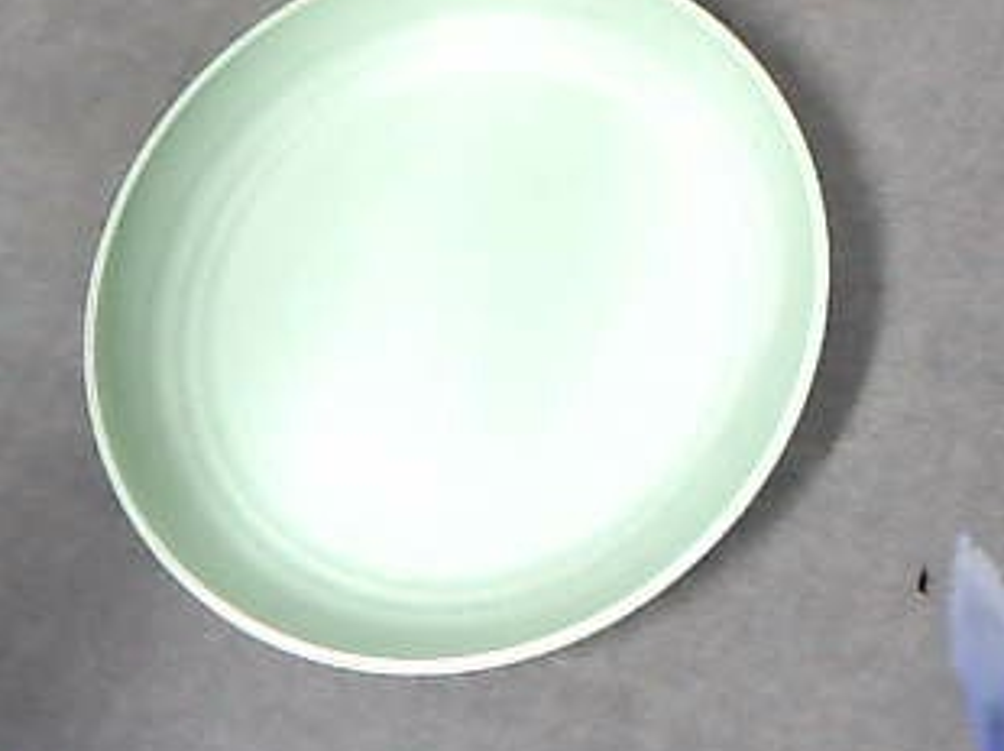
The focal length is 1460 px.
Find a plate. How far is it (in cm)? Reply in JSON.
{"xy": [455, 315], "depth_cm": 39.4}
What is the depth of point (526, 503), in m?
0.37
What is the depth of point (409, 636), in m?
0.36
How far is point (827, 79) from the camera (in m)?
0.39
